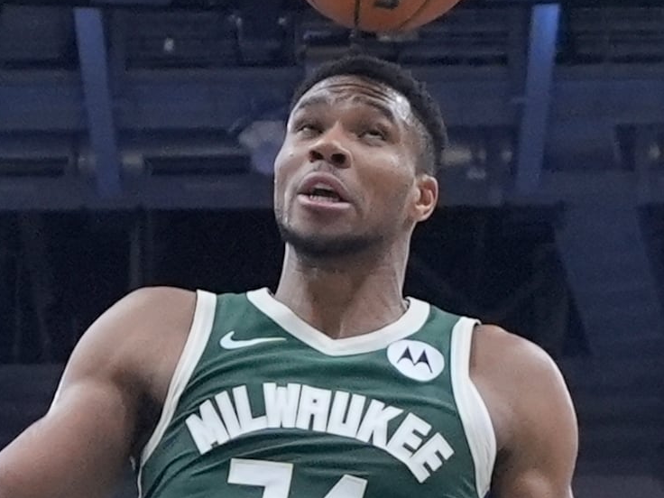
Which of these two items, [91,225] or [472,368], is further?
[91,225]

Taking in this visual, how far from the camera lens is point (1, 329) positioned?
1408 cm

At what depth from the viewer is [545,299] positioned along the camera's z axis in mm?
13568

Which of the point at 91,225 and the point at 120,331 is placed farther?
the point at 91,225

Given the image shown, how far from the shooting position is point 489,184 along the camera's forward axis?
36.3ft

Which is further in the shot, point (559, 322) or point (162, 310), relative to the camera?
point (559, 322)

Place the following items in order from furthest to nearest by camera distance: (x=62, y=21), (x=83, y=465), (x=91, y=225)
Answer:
(x=91, y=225) > (x=62, y=21) > (x=83, y=465)

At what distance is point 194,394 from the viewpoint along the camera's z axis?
2.32 meters

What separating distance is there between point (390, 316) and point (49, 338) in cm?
1127

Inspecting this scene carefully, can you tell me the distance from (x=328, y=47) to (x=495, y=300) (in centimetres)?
458

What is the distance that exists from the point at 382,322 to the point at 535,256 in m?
11.2

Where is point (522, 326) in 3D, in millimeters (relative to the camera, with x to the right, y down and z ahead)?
(1367, 553, 13939)

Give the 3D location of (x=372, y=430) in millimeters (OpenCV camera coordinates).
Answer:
(46, 210, 2244)

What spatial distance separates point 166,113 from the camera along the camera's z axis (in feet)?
35.3

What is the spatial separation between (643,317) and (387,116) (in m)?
10.2

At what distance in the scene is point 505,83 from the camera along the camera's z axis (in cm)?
1048

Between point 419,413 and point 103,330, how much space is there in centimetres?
41

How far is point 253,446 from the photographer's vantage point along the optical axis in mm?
2246

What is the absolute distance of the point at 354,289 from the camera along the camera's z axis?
246cm

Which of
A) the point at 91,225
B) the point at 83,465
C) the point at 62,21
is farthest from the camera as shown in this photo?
the point at 91,225

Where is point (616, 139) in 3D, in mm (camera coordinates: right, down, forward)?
(1598, -615, 10940)

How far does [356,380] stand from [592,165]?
901cm

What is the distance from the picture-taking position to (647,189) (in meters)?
11.1
